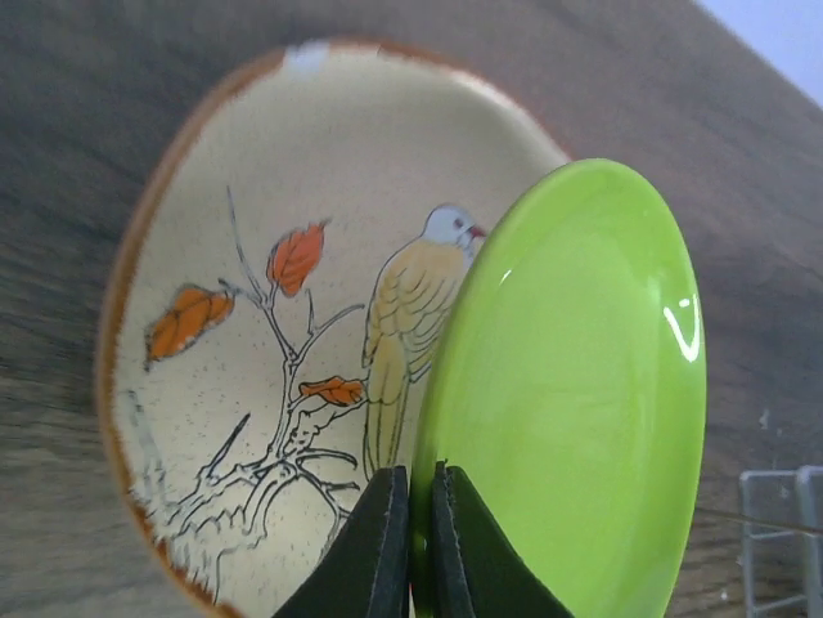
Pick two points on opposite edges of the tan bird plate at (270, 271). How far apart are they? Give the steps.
Physical span ≈ 16.9 cm
Edges: (158, 554), (419, 53)
Apparent span = √((419 − 158)² + (554 − 53)²) = 565 px
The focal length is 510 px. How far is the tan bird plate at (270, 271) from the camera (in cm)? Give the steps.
Distance from the camera = focal length × physical span ÷ apparent span = 510 × 16.9 ÷ 565 = 15.3 cm
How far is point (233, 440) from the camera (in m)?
0.136
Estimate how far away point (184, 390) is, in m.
0.129
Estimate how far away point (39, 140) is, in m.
0.136
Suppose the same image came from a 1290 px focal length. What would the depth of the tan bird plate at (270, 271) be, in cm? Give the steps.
Distance from the camera = focal length × physical span ÷ apparent span = 1290 × 16.9 ÷ 565 = 38.6 cm
